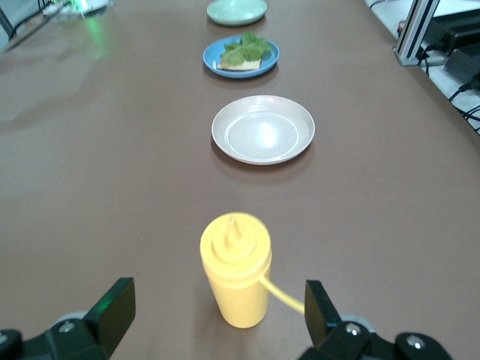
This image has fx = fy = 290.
What side-to-side motion aligns the claw with the yellow bottle?
Answer: 0.7 centimetres right
Vertically, in the gripper's view, how far is the beige plate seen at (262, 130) from the jaws' center line?
Answer: 11.3 centimetres up
how much further does the gripper need to advance to be level with the beige plate
Answer: approximately 43.2 centimetres
What is the distance between the camera and the yellow bottle?
Answer: approximately 23.1 centimetres
